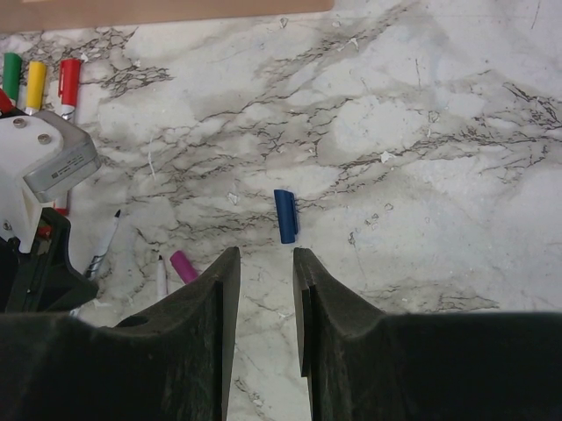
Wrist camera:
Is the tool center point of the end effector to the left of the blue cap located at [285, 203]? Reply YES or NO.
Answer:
YES
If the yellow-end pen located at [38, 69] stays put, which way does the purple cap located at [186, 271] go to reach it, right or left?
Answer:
left
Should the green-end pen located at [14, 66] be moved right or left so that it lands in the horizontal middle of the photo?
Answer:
right
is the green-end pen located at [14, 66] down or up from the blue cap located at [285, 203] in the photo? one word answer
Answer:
up
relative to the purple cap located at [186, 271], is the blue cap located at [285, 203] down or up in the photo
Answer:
up
